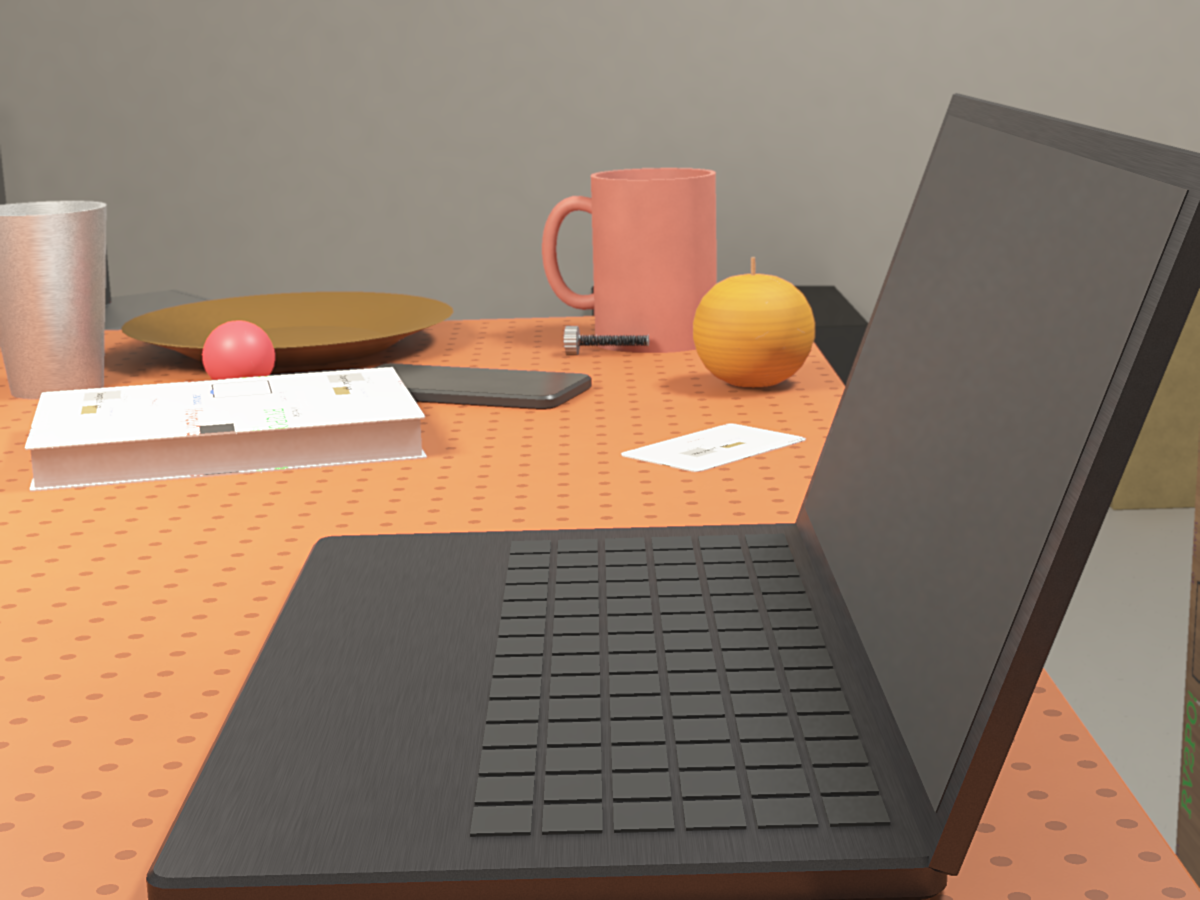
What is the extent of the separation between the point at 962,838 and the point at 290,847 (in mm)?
174

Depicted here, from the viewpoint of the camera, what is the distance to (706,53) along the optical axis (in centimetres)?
398.1

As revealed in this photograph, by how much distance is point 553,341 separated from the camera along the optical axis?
122.1cm

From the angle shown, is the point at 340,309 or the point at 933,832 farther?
the point at 340,309

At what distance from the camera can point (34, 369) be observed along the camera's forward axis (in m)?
1.074

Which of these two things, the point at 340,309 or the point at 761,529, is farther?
the point at 340,309

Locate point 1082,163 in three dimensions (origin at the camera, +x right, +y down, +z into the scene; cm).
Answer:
(13.7, -8.1, 50.6)

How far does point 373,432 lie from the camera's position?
90.6cm

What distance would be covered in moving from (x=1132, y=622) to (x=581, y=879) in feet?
9.811

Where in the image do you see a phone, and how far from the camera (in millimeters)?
(490, 386), 1043 millimeters

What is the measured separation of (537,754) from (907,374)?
0.204 meters

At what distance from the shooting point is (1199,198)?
0.411 m

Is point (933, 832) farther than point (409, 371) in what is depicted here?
No

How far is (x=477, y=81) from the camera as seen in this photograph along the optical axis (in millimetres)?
4074

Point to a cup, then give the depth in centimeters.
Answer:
(52, 296), 106.1 centimeters

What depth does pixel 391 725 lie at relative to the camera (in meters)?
0.545

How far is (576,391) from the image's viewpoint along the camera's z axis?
104.4 cm

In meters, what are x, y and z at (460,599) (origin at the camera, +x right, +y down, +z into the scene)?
(-0.052, 0.055, 0.659)

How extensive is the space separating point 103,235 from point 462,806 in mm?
690
